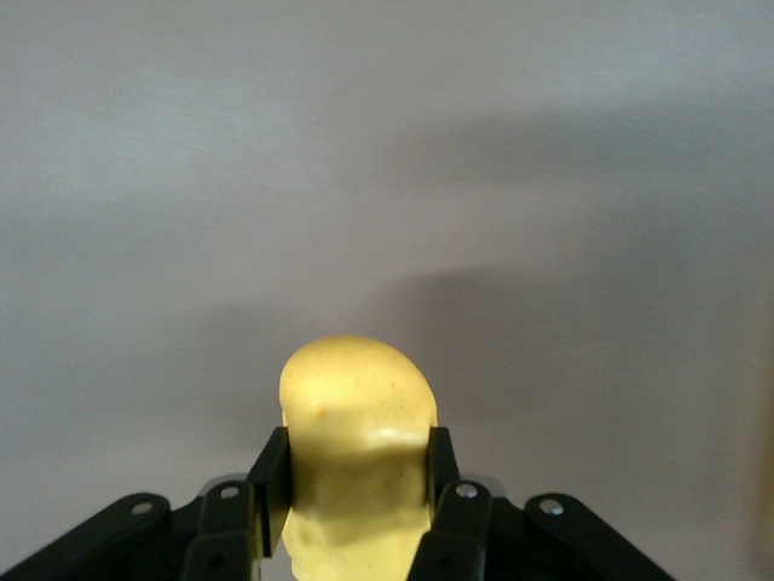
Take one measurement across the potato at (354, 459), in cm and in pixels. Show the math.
Physical size ≈ 4.1 cm
Opposite edges: (290, 457), (426, 462)
Apparent size = √((426 − 290)² + (462 − 457)²) = 136 px
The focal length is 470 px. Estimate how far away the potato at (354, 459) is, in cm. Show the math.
Depth = focal length × physical size ÷ apparent size = 470 × 4.1 ÷ 136 = 14.2 cm
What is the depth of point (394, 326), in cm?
25.3
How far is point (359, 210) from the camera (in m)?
0.235
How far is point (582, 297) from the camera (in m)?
0.249
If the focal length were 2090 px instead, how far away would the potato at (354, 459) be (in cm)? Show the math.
Depth = focal length × physical size ÷ apparent size = 2090 × 4.1 ÷ 136 = 63.0 cm
